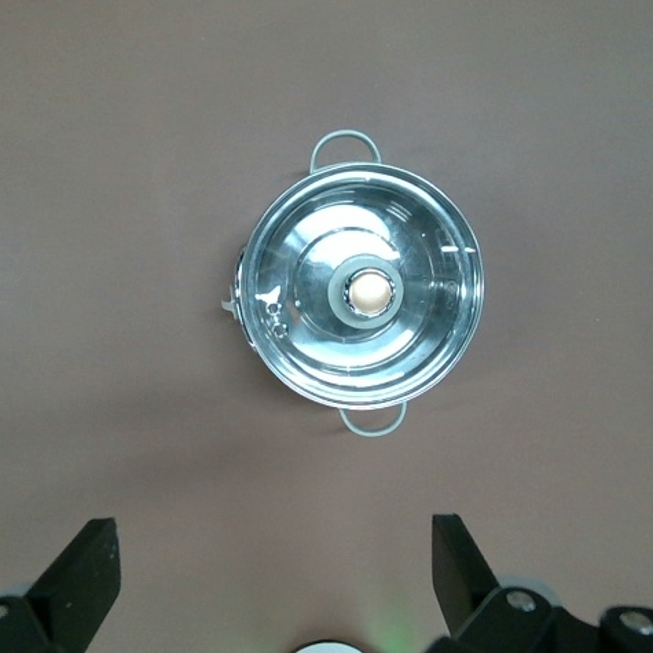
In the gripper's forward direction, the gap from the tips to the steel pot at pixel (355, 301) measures 319 millimeters.
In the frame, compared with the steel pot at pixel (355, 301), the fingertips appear lower.
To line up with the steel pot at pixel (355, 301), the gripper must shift right.
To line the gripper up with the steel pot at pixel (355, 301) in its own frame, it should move 53 millimeters right and 50 millimeters up.
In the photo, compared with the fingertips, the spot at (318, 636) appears lower.
